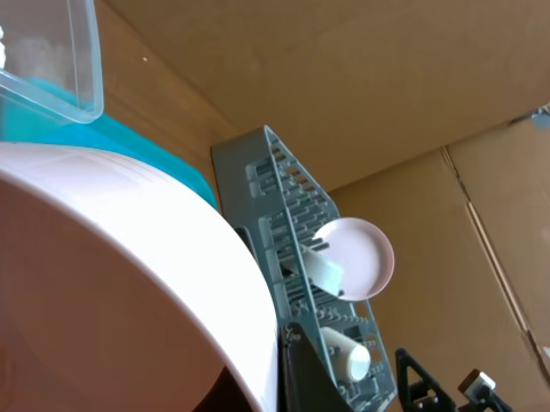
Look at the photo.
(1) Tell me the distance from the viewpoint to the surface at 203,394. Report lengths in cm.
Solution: 11.7 cm
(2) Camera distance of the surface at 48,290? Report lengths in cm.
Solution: 11.5 cm
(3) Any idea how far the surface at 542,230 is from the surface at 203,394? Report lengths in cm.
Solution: 117.6 cm
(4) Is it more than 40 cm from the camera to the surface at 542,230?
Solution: yep
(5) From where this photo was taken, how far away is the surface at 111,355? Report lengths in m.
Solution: 0.120 m
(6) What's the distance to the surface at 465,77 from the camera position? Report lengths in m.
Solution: 0.842 m
